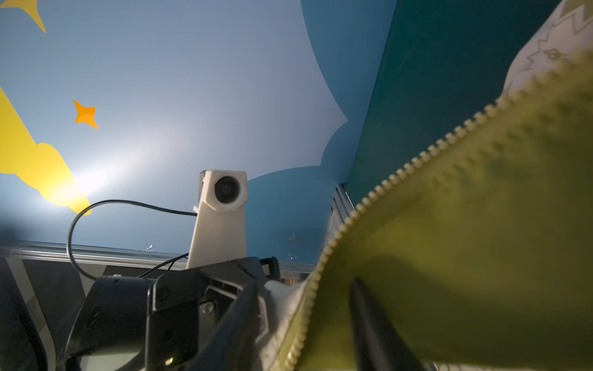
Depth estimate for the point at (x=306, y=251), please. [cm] 70.8 centimeters.
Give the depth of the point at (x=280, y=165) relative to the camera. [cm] 57.0 centimeters.
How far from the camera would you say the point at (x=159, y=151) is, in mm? 535 millimeters.
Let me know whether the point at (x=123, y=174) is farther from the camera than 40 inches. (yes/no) No.
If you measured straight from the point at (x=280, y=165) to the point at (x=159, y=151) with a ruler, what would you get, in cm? 29.8 centimeters.
